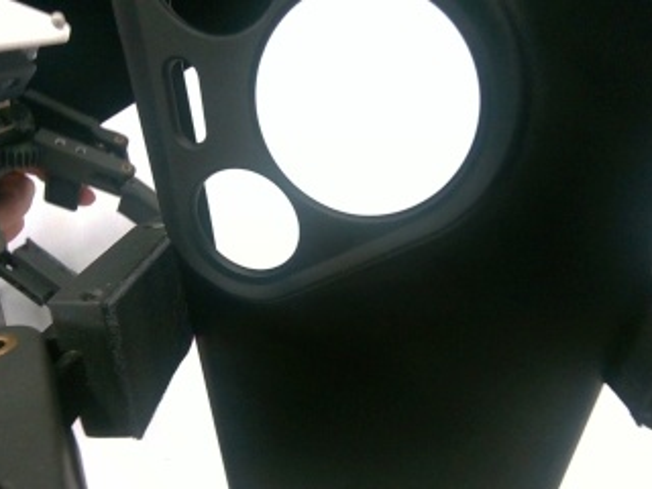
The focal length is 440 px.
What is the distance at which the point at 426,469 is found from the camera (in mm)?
93

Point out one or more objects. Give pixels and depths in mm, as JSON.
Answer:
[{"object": "case", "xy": [441, 337], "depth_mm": 78}]

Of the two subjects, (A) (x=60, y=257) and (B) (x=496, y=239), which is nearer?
(B) (x=496, y=239)

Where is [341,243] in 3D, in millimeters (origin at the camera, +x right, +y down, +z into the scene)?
(3, 0, 74)

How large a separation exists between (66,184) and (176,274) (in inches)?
8.19

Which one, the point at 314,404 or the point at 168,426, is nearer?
the point at 314,404

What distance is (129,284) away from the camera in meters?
0.069

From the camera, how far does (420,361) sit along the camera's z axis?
0.081 metres

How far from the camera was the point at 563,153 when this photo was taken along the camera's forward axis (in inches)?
2.44

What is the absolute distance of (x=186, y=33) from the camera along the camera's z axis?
65 millimetres

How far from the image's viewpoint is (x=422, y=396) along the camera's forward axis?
0.084 metres

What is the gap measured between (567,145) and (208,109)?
53 mm

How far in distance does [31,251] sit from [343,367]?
0.176 m

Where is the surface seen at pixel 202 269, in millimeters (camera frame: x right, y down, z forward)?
(-22, 5, 80)

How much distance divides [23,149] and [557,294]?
0.256 metres

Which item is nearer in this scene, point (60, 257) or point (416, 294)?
point (416, 294)

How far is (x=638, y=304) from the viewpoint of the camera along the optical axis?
0.235ft

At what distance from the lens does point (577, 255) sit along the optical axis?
2.69 inches
